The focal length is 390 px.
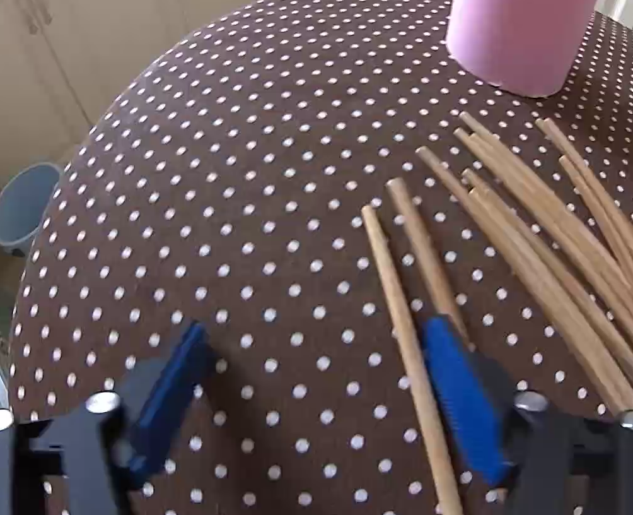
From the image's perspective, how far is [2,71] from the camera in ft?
2.15

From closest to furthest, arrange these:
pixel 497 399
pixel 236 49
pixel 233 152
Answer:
pixel 497 399
pixel 233 152
pixel 236 49

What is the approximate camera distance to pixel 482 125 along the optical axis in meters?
0.17

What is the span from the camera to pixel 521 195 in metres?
0.15

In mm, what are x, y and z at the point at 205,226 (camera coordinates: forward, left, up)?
(151, 45, 12)

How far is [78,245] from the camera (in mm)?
148

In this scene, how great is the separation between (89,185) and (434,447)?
0.18m

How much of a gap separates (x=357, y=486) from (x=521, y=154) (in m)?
0.16

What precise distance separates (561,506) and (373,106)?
7.17 inches

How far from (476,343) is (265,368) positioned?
0.242 feet

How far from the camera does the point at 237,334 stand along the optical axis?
0.13 metres

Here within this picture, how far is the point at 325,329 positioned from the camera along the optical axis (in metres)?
0.13

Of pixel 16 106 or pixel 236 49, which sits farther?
pixel 16 106

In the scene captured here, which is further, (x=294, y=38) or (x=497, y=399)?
(x=294, y=38)

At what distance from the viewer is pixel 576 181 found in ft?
0.51

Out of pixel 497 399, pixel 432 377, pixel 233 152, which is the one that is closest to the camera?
pixel 497 399

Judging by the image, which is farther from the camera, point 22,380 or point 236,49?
point 236,49

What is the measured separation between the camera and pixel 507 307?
0.435ft

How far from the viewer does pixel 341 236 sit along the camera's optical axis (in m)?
0.15

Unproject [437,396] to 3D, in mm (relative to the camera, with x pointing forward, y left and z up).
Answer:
(116, -39, -46)

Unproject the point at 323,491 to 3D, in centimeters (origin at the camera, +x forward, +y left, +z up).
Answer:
(10.6, -0.2, -7.4)

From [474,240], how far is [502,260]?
0.01m
